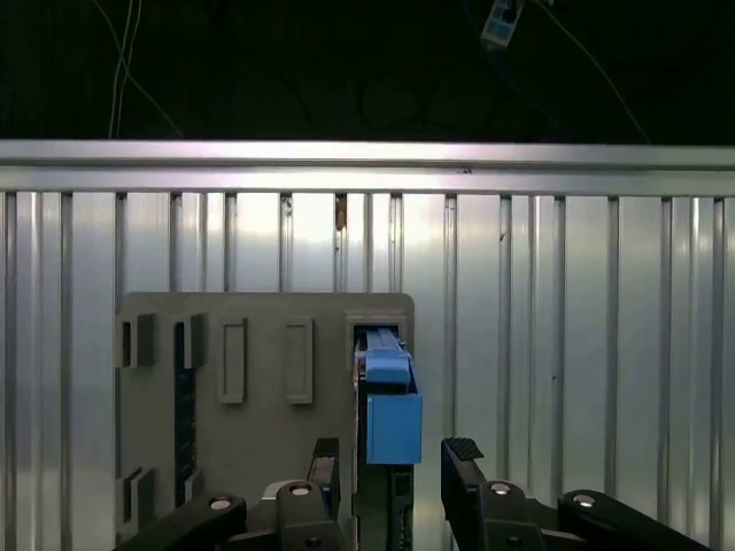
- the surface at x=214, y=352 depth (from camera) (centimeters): 32.0
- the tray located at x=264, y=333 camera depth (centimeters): 32.0
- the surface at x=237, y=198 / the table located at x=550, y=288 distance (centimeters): 23.8
